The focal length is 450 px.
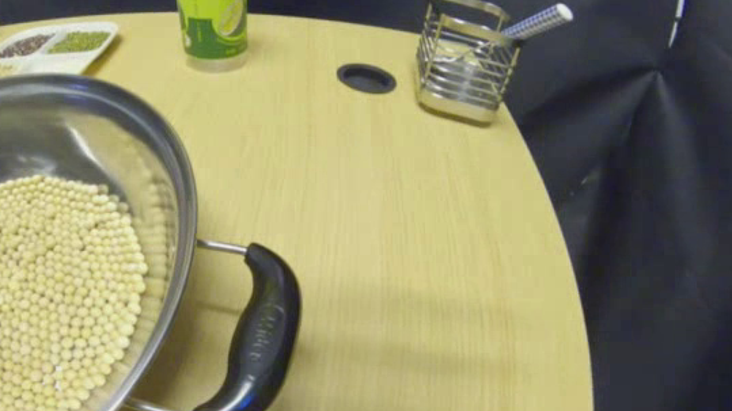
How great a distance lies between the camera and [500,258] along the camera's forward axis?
275mm

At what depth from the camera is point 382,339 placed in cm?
21.7

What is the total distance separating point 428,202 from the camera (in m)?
0.297

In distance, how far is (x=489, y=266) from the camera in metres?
0.268

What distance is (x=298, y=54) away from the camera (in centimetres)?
42.1

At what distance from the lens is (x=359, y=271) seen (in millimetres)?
245

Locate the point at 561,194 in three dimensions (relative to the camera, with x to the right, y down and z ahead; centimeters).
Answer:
(43.5, -3.8, 88.9)

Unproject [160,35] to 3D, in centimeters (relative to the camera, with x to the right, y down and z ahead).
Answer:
(-20.9, -22.5, 42.1)

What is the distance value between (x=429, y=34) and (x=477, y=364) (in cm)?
29.4

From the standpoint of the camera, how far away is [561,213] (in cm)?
92.7

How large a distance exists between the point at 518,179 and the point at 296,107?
0.189m

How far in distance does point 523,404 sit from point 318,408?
0.378 ft

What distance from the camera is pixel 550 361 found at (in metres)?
0.229

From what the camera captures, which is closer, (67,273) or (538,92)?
(67,273)

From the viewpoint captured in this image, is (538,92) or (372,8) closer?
(372,8)

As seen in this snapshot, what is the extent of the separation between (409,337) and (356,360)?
0.107ft

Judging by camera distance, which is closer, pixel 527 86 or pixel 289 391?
pixel 289 391

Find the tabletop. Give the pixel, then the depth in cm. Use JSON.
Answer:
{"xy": [414, 297], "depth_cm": 24.0}
